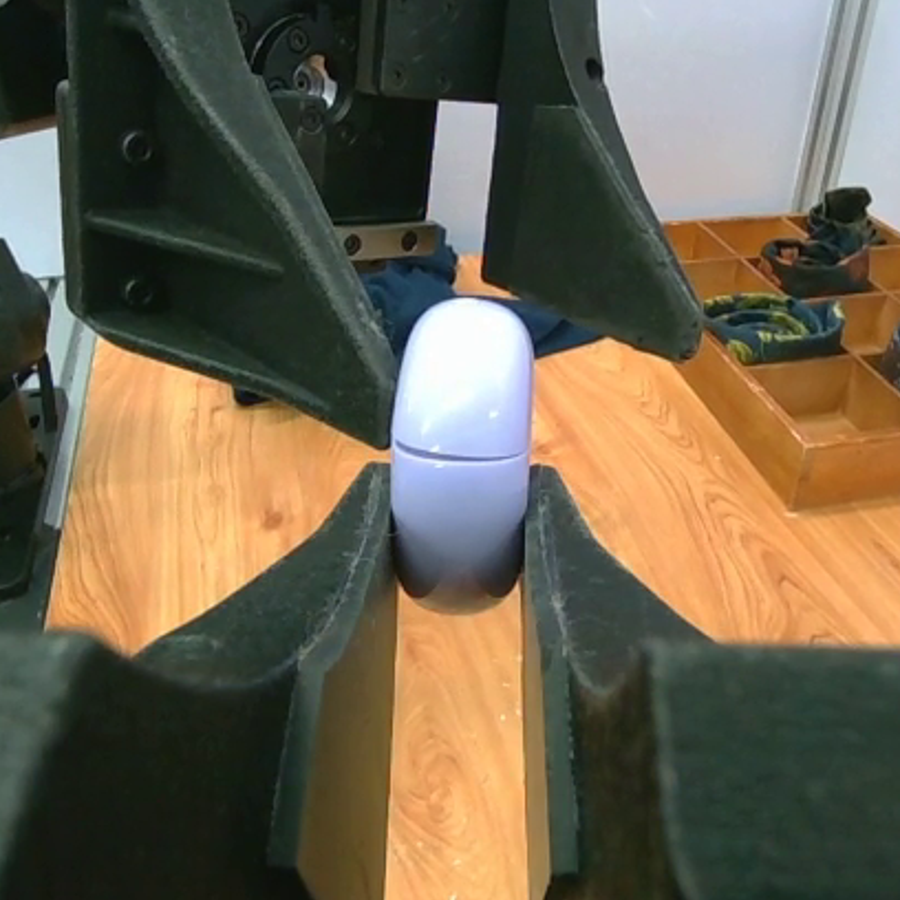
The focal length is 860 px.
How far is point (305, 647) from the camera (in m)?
0.075
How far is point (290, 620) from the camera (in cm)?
8.2
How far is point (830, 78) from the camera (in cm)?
87.6
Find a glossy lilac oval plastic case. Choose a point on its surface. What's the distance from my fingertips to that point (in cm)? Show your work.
Where the fingertips would meet: pixel (465, 486), depth ~ 14.9 cm
Glossy lilac oval plastic case: pixel (462, 437), depth ~ 11.7 cm
Forward = object depth - fingertip depth = 11.7 - 14.9 = -3.2 cm
Right of the fingertips ~ 0.1 cm
Down from the fingertips ~ -1.1 cm
Total distance = sqrt(forward**2 + right**2 + down**2) = sqrt((-3.2)**2 + 0.1**2 + (-1.1)**2) = 3.4 cm
